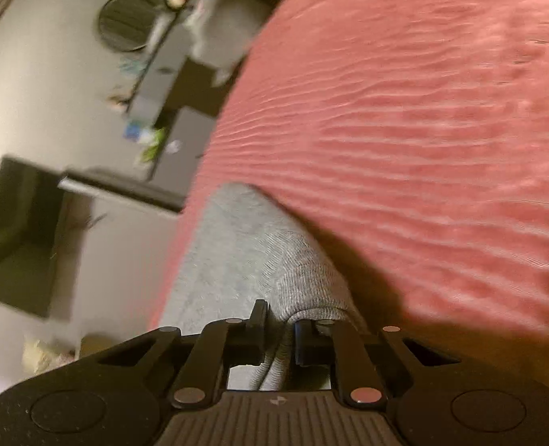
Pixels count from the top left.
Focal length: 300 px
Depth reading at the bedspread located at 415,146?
It's about 6.3 in away.
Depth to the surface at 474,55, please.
Somewhere near 5.2 in.
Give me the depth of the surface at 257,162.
Estimated at 13.9 in.
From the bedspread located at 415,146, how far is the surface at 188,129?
Around 59.5 in.
